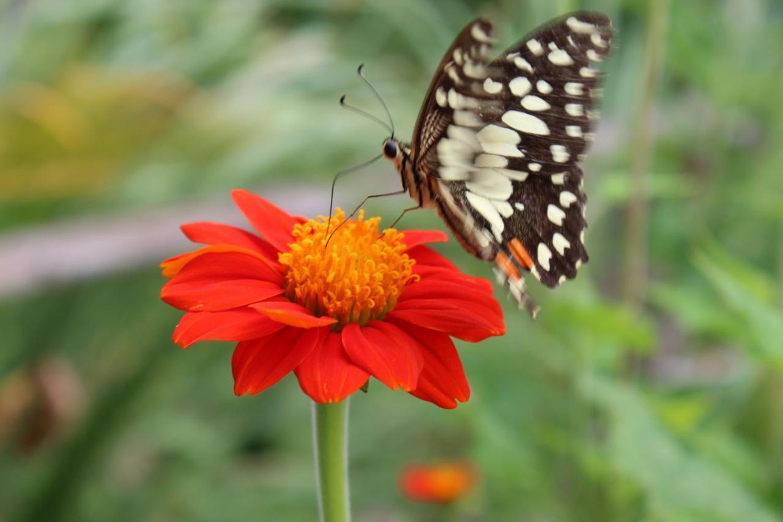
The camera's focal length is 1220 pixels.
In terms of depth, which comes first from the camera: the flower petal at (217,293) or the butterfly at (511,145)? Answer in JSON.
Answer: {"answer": "flower petal"}
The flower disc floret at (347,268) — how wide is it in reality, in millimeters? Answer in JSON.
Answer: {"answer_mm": 25}
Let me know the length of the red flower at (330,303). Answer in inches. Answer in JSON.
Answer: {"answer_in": 2.3}
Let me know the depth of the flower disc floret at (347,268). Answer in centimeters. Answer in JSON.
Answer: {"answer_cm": 21.5}
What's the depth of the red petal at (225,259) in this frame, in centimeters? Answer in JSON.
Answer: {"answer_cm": 21.1}
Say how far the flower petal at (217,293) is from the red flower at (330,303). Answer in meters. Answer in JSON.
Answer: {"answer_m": 0.021}
